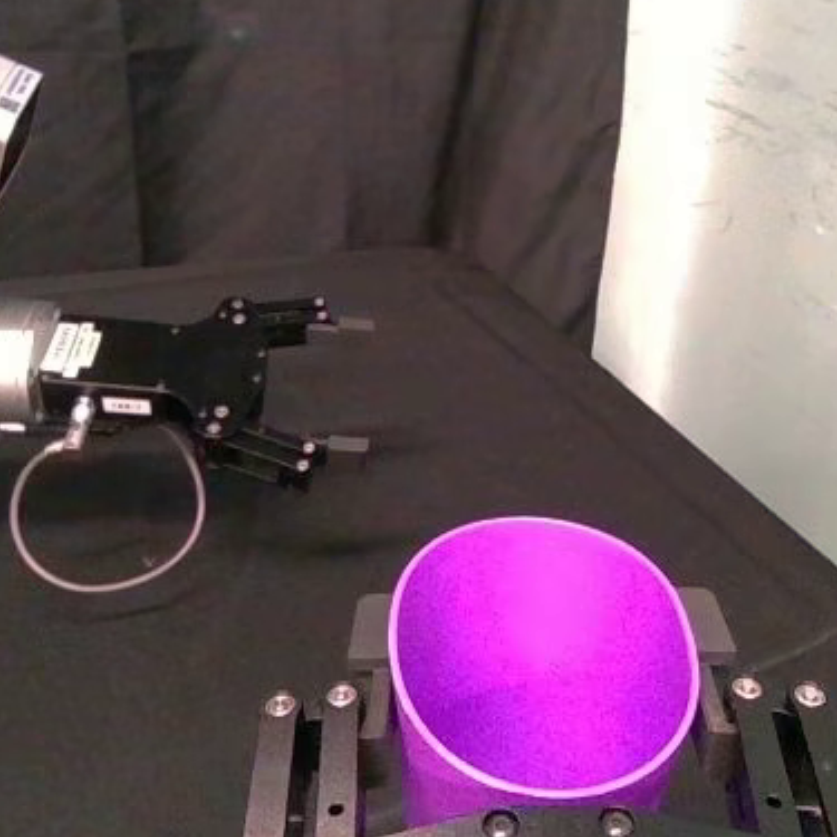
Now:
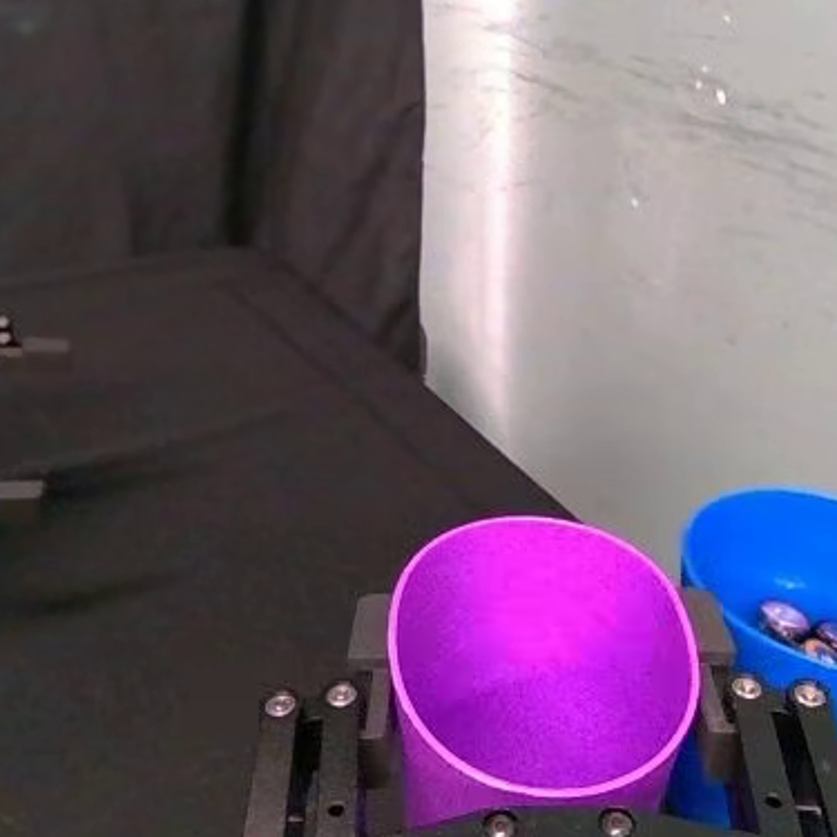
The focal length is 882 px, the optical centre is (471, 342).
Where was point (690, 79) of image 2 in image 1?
out of view
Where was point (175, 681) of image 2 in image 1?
hidden
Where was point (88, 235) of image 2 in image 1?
[310, 229]
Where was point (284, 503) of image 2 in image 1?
[515, 482]
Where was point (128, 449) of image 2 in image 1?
[372, 423]
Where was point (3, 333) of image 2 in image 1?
[321, 311]
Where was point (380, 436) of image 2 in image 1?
[592, 431]
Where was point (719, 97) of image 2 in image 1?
out of view
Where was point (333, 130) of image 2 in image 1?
[532, 145]
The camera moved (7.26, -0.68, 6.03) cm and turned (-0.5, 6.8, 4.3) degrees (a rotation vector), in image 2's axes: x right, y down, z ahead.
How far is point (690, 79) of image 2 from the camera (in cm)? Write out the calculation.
Match in image 1: out of view, so can't triangulate
Estimated depth ≈ 72.6 cm
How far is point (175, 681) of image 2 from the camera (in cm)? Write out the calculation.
Match in image 1: hidden, so can't triangulate
Estimated depth ≈ 37.5 cm
